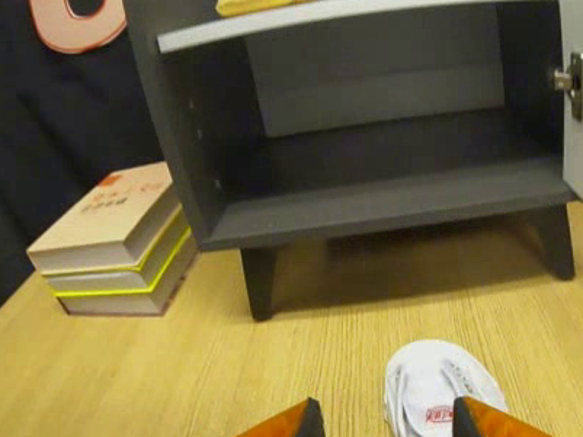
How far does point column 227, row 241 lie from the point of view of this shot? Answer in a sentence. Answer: The range from the camera to point column 227, row 241 is 15.6 in.
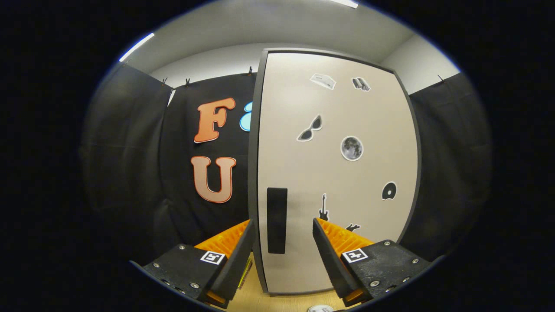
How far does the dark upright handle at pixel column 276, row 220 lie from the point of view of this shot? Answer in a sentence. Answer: The range from the camera to the dark upright handle at pixel column 276, row 220 is 7.8 in.
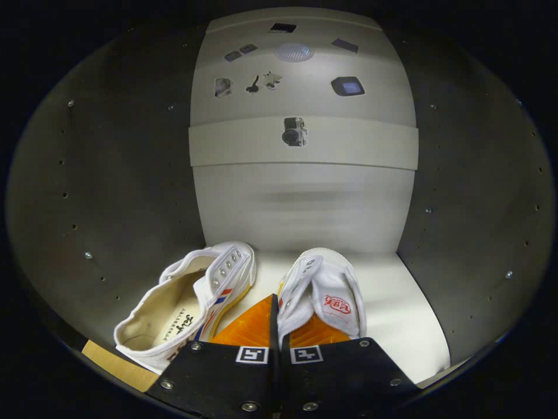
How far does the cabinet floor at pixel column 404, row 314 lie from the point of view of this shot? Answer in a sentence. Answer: The range from the camera to the cabinet floor at pixel column 404, row 314 is 5.8 in.
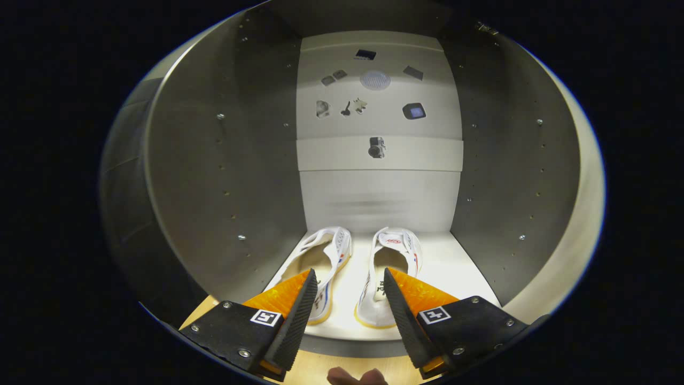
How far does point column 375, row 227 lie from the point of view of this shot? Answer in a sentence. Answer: The range from the camera to point column 375, row 227 is 14.4 in.
